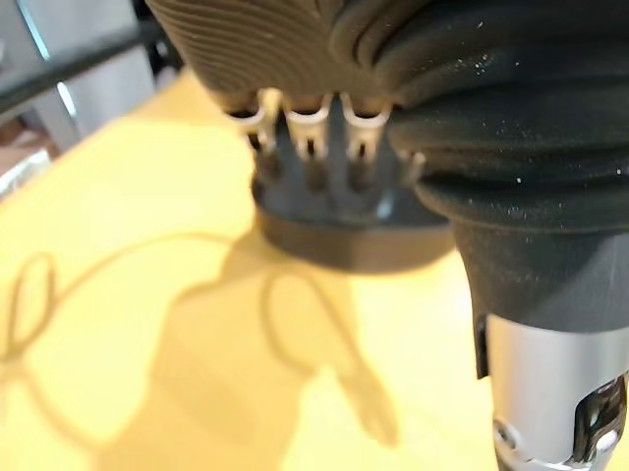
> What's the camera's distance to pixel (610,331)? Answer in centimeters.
Approximately 4.7 cm
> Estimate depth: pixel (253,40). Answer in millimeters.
Approximately 71 mm
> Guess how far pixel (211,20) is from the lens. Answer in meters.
Approximately 0.067 m
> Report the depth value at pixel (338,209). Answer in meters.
Approximately 0.166 m
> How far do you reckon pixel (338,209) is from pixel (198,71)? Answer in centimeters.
Approximately 9.7 cm
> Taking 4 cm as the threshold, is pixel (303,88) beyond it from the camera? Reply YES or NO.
YES
